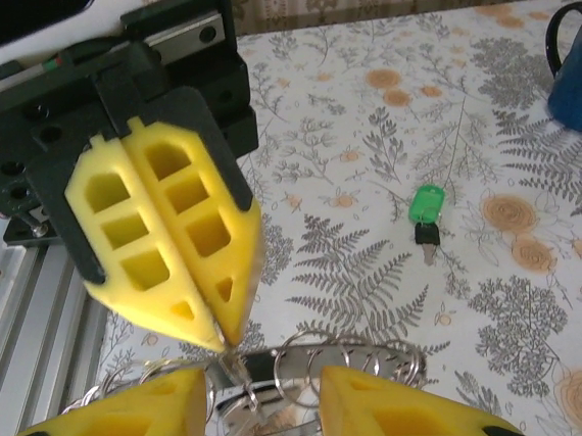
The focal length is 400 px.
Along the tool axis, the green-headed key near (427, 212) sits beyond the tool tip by twenty-two centimetres.
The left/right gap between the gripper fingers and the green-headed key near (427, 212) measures fourteen centimetres to the right.
